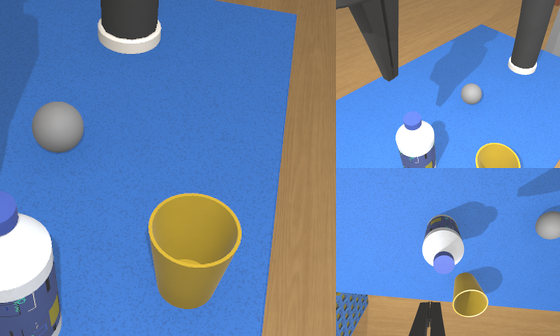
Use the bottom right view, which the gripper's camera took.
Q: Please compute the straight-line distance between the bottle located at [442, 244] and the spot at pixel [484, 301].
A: 19.7 cm
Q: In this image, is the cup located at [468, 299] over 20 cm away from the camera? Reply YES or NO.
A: YES
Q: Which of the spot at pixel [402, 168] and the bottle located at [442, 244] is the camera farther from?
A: the spot at pixel [402, 168]
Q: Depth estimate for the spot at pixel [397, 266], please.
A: 40.6 cm
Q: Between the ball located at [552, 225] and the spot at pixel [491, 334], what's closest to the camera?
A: the ball located at [552, 225]
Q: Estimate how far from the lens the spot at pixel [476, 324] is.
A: 160.5 cm
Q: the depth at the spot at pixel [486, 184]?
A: 33.6 cm
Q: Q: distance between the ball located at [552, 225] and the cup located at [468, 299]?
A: 24.0 cm
